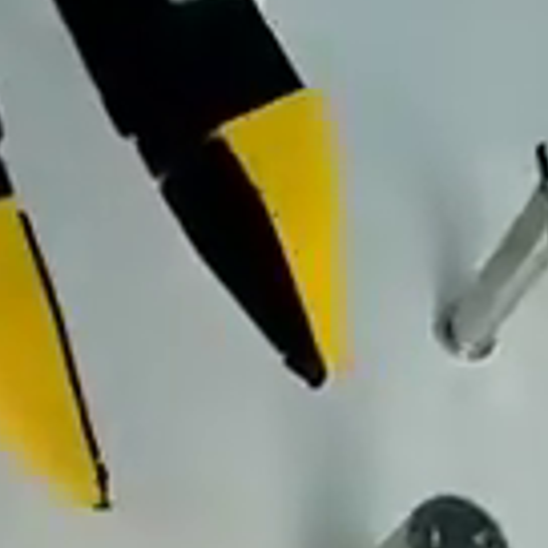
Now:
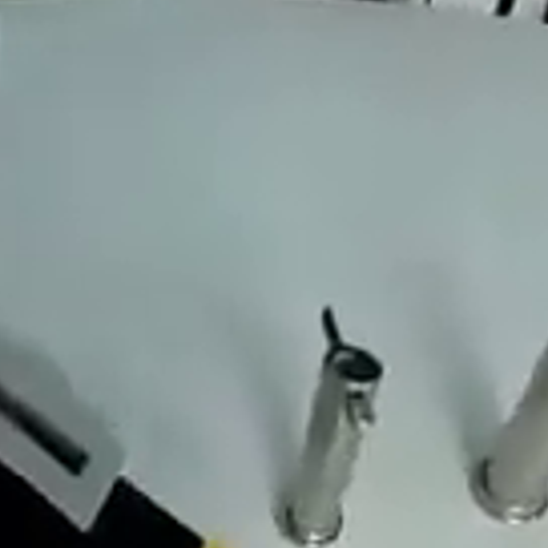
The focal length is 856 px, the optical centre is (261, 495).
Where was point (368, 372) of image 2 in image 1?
out of view
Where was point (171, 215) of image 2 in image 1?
[372, 36]
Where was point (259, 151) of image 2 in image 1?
[461, 3]
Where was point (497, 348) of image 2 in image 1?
out of view
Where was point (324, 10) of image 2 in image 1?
out of view
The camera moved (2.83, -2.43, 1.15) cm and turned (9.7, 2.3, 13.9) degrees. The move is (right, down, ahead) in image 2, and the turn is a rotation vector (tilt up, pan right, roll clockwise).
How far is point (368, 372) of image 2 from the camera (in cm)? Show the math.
In image 1: out of view, so can't triangulate
Estimated depth ≈ 19.2 cm
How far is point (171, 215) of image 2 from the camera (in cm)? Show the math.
In image 1: (372, 36)
Lens distortion: too large to triangulate
Estimated depth ≈ 32.6 cm
